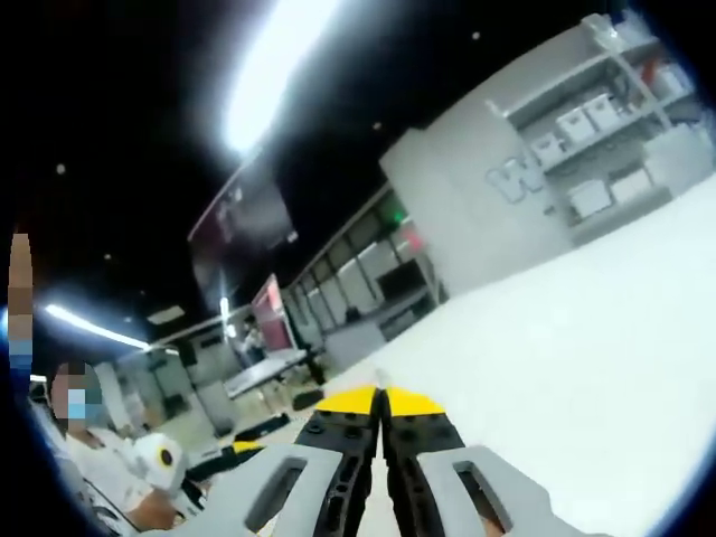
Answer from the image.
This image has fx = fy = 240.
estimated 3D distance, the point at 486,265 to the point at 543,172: 127 centimetres
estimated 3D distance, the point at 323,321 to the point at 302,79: 513 centimetres
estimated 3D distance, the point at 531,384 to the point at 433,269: 269 centimetres
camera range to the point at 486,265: 247 centimetres
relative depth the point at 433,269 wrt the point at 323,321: -284 centimetres
